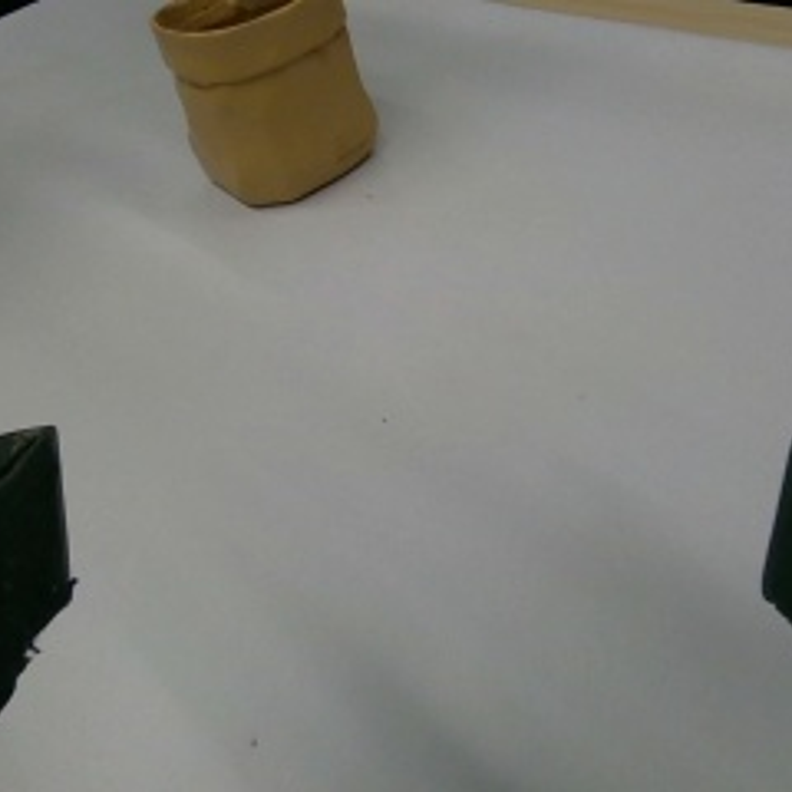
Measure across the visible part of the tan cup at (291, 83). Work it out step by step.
True size ≈ 7.3 cm
Opposite edges: (186, 116), (354, 65)
Apparent size = √((354 − 186)² + (116 − 65)²) = 176 px
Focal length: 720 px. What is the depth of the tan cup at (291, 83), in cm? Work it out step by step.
Depth = focal length × true size ÷ apparent size = 720 × 7.3 ÷ 176 = 29.9 cm
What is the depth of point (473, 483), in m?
0.204
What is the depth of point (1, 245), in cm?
34.2
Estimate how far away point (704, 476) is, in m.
0.190
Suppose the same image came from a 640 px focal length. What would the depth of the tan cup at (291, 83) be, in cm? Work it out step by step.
Depth = focal length × true size ÷ apparent size = 640 × 7.3 ÷ 176 = 26.5 cm
